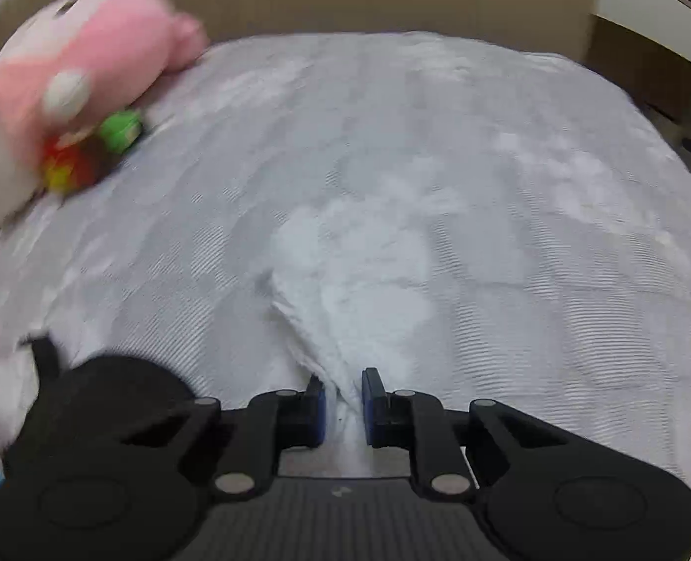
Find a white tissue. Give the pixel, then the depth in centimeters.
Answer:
[356,298], 21.2 centimeters

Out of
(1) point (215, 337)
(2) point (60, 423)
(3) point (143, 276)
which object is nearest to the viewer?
(2) point (60, 423)

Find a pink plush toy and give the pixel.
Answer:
[74,67]

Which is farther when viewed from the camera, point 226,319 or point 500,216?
point 500,216

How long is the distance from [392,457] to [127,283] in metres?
0.203

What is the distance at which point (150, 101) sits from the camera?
0.402 meters

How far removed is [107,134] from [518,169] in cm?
38.9

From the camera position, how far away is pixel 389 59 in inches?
17.66

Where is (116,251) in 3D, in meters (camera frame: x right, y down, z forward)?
(-0.174, -0.024, 0.243)

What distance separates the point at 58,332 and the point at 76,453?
207 mm

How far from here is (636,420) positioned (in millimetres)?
156

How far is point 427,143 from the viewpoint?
31.0 cm

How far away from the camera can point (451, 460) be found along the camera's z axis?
0.064 m

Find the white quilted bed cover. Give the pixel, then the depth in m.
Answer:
(515,180), 0.278 m

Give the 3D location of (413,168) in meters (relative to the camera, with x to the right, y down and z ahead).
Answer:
(0.056, -0.091, 0.287)

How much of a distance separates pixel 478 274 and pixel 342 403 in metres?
0.123

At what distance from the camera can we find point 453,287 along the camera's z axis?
0.707 feet

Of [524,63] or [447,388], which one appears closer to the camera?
[447,388]

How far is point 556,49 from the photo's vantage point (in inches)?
21.13

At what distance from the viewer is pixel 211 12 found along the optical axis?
0.527 metres
